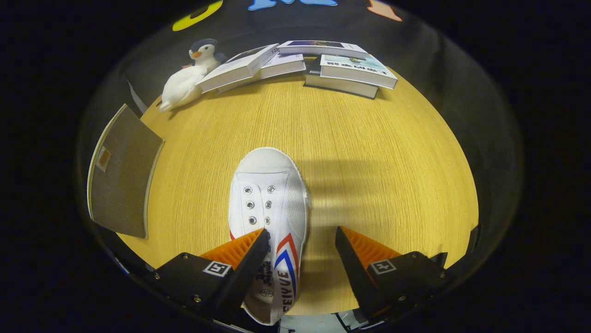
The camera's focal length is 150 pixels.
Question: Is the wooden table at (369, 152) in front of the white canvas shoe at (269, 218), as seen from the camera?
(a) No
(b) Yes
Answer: (a) No

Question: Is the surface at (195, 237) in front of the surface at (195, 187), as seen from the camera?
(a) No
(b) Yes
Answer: (b) Yes

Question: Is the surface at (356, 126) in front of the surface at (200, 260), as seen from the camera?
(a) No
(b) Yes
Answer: (a) No

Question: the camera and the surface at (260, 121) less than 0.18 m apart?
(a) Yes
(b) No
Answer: (b) No

